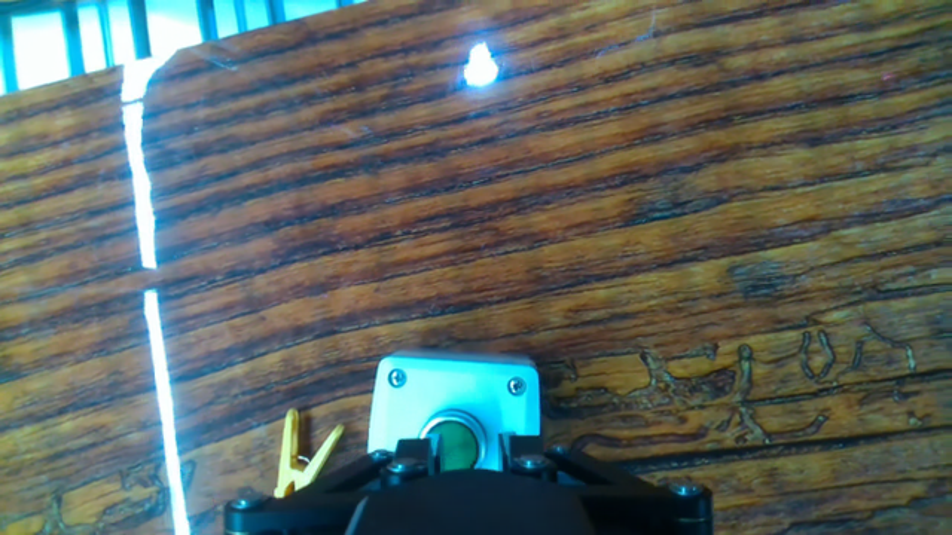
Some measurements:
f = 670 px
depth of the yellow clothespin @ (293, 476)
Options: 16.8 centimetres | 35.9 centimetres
35.9 centimetres
